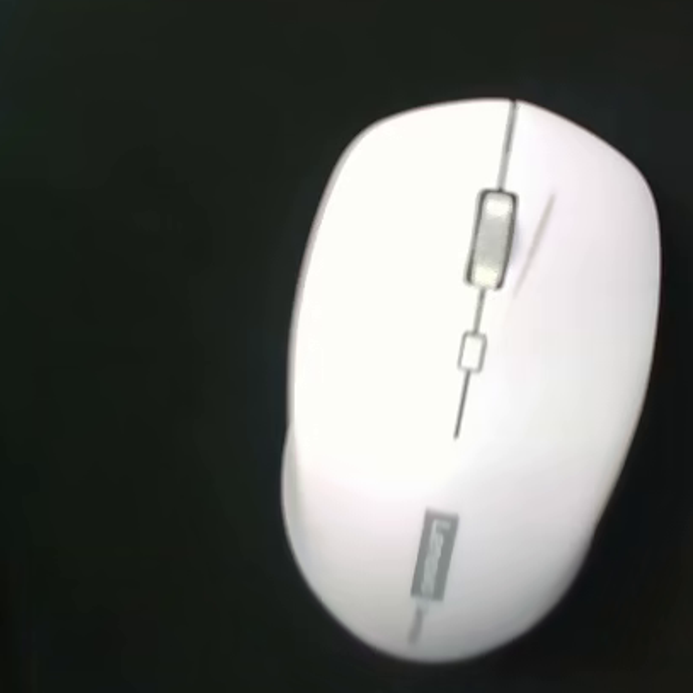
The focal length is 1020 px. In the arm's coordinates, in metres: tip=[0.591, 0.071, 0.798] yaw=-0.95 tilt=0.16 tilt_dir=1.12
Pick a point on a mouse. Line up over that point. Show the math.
Mouse: at (470, 380)
Going straight down, the gripper lands at: (421, 447)
Gap right in the picture ≈ 0.007 m
Gap up in the picture ≈ 0.010 m
Picture right, in the arm's axes = (cos(yaw), sin(yaw)) = (cos(-0.95), sin(-0.95)) = (0.582, -0.813)
Picture up, in the arm's axes = (-sin(yaw), cos(yaw)) = (0.813, 0.582)
Move = gap right · picture right + gap up · picture up = 0.007 · (0.582, -0.813) + 0.010 · (0.813, 0.582) = (0.012, 0.000) m
Target = tip + move = (0.591, 0.071) + (0.012, 0.000) = (0.603, 0.071) m
Distance to move = √(0.012² + 0.000²) = 0.012 m
Lined up to begin with (within 0.02 m)? 0.012 < 0.02, so yes
